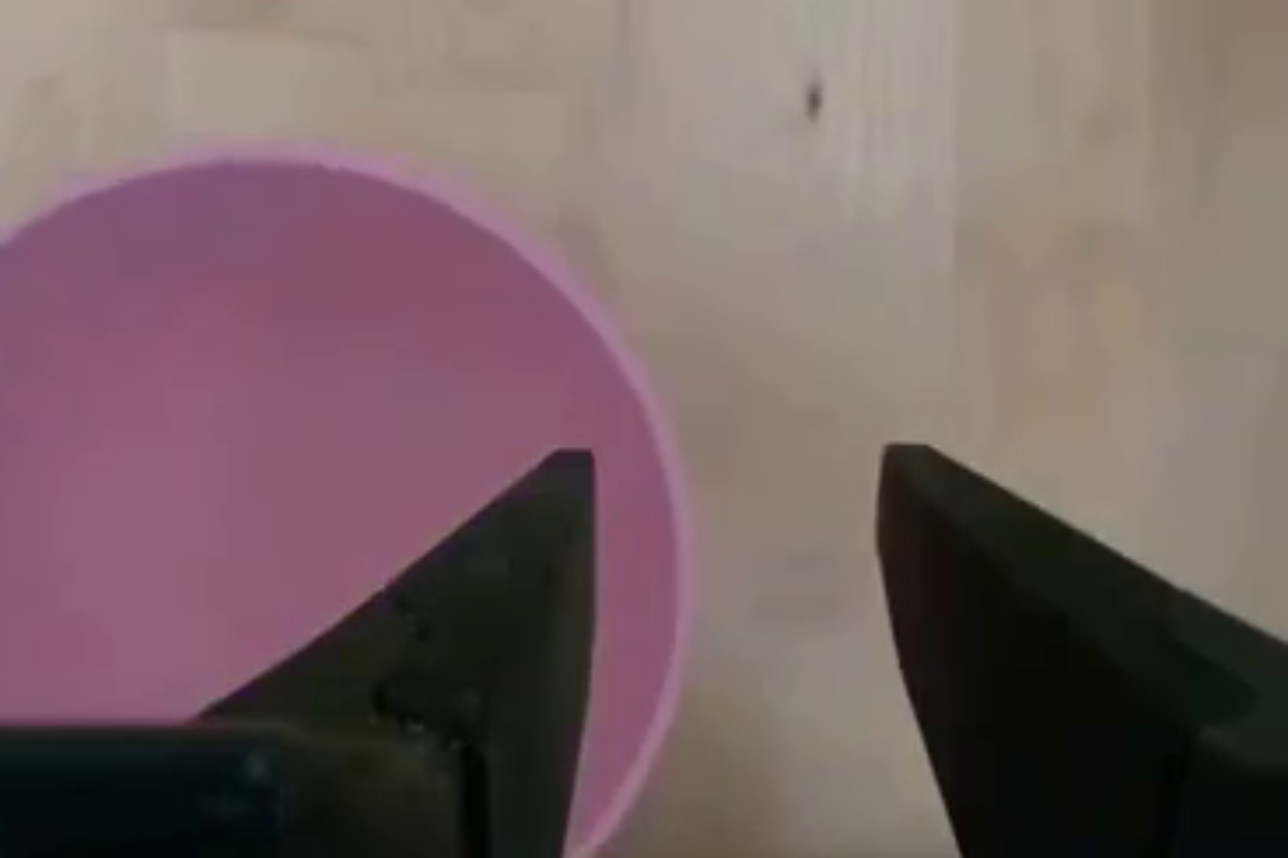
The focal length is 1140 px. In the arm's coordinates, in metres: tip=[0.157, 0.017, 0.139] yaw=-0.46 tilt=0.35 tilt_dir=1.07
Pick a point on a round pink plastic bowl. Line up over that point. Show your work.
Round pink plastic bowl: at (250, 365)
Going straight down, the gripper lands at: (651, 379)
Gap right in the image ≈ -0.091 m
Gap up in the image ≈ 0.003 m
Image right, in the arm's axes = (cos(yaw), sin(yaw)) = (cos(-0.46), sin(-0.46)) = (0.896, -0.444)
Image up, in the arm's axes = (-sin(yaw), cos(yaw)) = (0.444, 0.896)
Move = gap right × image right + gap up × image up = -0.091 × (0.896, -0.444) + 0.003 × (0.444, 0.896) = (-0.080, 0.043) m
New position = tip + move = (0.157, 0.017) + (-0.080, 0.043) = (0.077, 0.060) m
Length of the move = √((-0.080)² + 0.043²) = 0.091 m
Lined up to begin with (within 0.02 m)? 0.091 ≥ 0.02, so no
